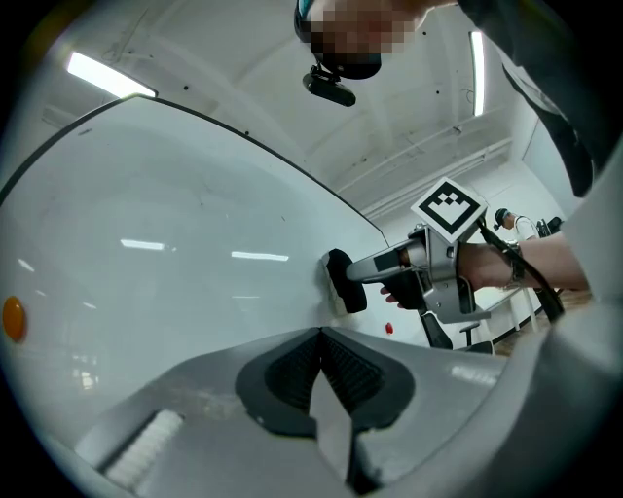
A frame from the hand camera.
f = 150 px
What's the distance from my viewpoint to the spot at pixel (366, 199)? 246.8 cm.
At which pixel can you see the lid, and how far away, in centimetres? Lid not visible.
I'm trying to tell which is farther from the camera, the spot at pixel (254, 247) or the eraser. The eraser.
